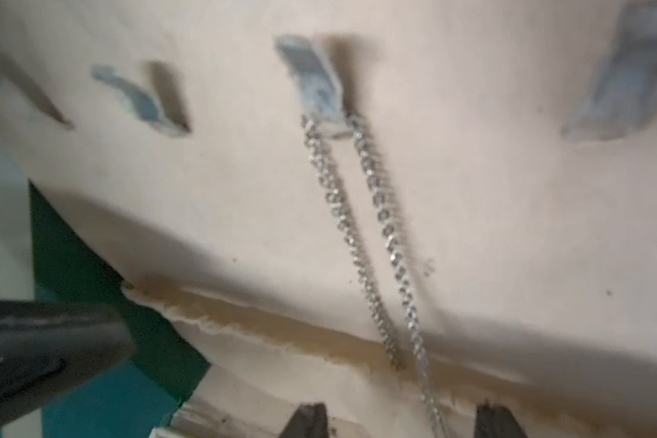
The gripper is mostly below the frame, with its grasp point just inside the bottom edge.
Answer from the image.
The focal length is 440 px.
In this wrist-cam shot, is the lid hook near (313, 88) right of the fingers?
No.
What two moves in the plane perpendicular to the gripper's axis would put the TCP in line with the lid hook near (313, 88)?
Left by 0.014 m, up by 0.068 m.
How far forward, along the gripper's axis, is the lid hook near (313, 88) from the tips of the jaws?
Roughly 0.011 m.
